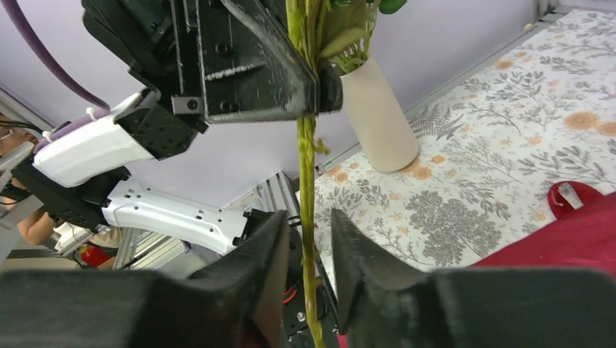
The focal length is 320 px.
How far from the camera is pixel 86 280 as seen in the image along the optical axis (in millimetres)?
33

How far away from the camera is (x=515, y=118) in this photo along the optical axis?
0.535m

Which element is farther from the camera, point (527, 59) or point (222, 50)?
point (527, 59)

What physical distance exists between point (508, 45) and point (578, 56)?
0.169 m

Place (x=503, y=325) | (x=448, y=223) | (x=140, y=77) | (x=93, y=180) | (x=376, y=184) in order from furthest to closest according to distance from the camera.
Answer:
(x=376, y=184), (x=448, y=223), (x=93, y=180), (x=140, y=77), (x=503, y=325)

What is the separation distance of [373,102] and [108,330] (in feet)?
1.669

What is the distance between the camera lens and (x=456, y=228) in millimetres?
459

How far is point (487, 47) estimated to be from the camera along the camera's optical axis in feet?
2.420

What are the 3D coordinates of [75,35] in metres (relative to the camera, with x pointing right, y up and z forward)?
(-0.407, 0.245, 0.536)

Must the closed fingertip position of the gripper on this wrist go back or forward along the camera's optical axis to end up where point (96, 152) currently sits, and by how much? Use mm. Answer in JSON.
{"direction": "forward", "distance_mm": 192}

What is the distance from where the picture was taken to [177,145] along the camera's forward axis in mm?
292

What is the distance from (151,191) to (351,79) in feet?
1.120

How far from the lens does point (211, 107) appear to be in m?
0.166

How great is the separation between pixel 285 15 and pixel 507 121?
52.9cm

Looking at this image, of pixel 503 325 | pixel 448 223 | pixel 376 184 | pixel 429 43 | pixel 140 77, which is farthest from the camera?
pixel 429 43

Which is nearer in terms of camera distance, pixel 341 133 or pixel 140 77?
pixel 140 77

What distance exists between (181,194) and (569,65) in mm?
839

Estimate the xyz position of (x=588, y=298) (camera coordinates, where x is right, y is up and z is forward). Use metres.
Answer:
(0.028, -0.012, 0.031)

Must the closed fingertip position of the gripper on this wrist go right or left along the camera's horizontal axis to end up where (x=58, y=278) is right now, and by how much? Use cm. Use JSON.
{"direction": "left", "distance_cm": 2.6}

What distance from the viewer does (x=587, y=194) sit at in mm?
391

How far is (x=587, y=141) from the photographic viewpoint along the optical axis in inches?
17.49

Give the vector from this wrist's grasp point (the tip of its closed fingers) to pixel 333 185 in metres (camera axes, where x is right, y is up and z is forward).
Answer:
(0.049, 0.002, 0.511)

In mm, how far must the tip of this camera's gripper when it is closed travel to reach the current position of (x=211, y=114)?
76

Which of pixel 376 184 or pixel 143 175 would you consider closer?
pixel 376 184

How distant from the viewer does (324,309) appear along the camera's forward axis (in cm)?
47.8

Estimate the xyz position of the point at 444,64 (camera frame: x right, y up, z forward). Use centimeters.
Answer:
(31.4, 26.8, 73.5)

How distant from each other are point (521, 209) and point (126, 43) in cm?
49.2
